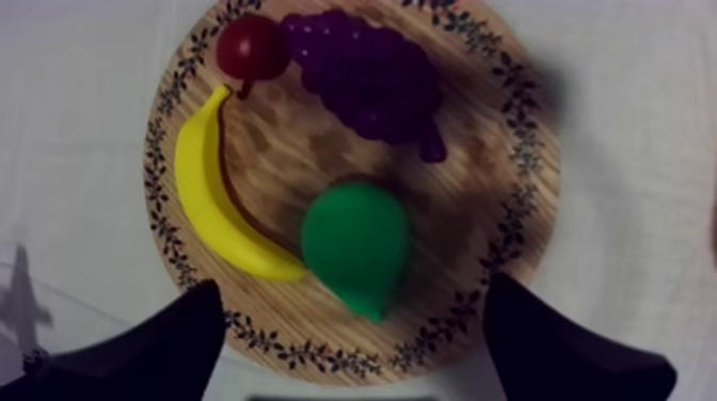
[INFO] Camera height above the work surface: 26.1 centimeters
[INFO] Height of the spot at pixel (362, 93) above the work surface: 4.9 centimeters
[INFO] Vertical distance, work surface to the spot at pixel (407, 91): 4.7 centimeters
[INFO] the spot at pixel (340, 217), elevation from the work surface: 5.1 centimeters
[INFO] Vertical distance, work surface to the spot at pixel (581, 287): 0.0 centimeters
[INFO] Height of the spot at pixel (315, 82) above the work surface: 4.0 centimeters
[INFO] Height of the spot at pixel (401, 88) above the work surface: 4.8 centimeters
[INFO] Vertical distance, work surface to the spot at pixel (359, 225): 4.9 centimeters
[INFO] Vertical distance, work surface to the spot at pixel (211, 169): 2.2 centimeters
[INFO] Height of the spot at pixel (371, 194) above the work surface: 4.2 centimeters
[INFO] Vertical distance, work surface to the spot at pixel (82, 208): 0.0 centimeters
